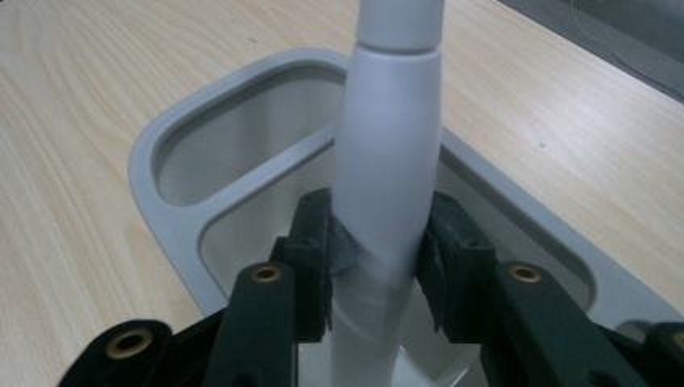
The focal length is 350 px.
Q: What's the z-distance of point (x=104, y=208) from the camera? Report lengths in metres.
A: 0.208 m.
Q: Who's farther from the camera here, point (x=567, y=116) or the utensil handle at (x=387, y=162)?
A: Point (x=567, y=116).
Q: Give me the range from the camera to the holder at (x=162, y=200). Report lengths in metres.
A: 0.086 m.
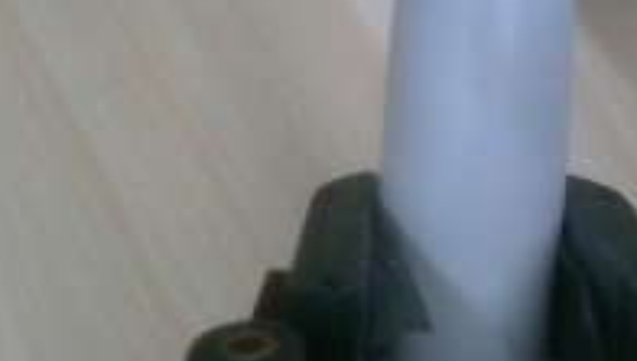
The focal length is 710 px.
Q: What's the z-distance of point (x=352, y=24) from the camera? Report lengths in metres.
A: 0.198 m.
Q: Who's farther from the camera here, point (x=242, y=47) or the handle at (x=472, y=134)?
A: Point (x=242, y=47).
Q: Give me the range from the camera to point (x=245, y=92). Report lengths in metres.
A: 0.196 m.
